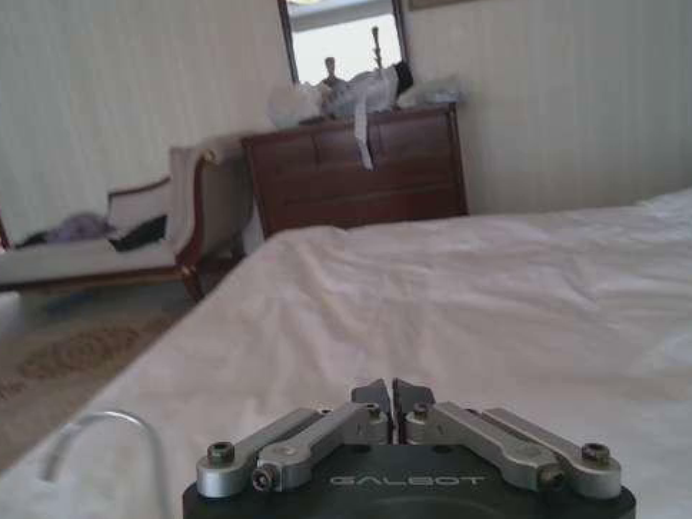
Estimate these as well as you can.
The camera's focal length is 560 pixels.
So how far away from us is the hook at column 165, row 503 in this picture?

Looking through the camera, the hook at column 165, row 503 is about 0.58 m away.

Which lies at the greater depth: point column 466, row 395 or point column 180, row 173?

Depth comparison of point column 466, row 395 and point column 180, row 173: the farther is point column 180, row 173.

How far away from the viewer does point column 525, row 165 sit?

Relative to the camera, point column 525, row 165 sits at a depth of 3.36 m.

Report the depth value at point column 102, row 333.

Relative to the camera, point column 102, row 333 sits at a depth of 3.06 m.

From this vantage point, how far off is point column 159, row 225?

The estimated depth of point column 159, row 225 from the camera is 3.27 m.

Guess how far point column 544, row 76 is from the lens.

From the lens, point column 544, row 76 is about 3.19 m away.

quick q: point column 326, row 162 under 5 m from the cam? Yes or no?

yes

